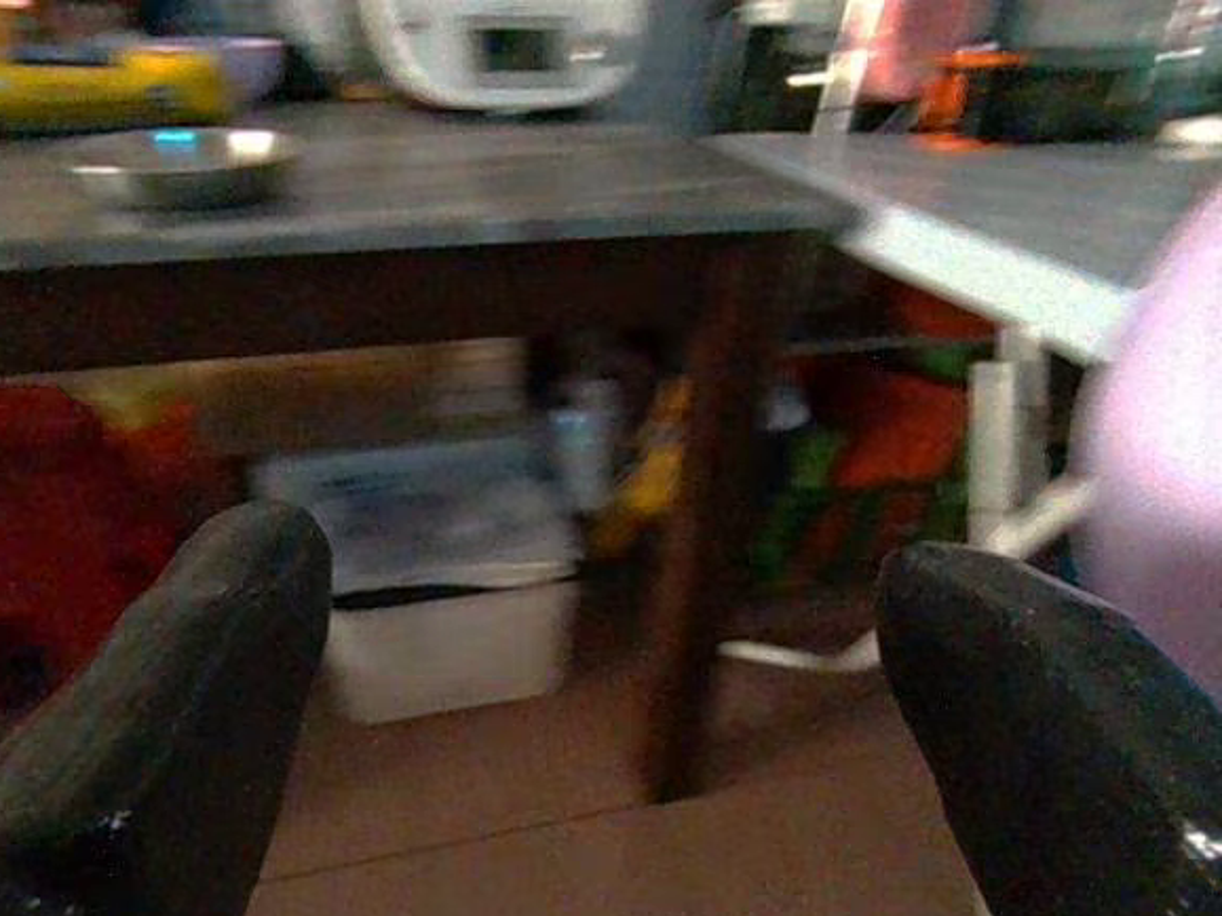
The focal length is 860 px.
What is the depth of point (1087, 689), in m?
0.069
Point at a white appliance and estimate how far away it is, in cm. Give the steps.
Position in the image: (459, 53)
Edges: (376, 55), (640, 55)
Apparent size = 640 − 376 = 264 px
Physical size ≈ 27.6 cm
Distance from the camera = focal length × physical size ÷ apparent size = 860 × 27.6 ÷ 264 = 89.9 cm
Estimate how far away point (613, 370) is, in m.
1.179
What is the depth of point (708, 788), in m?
1.031
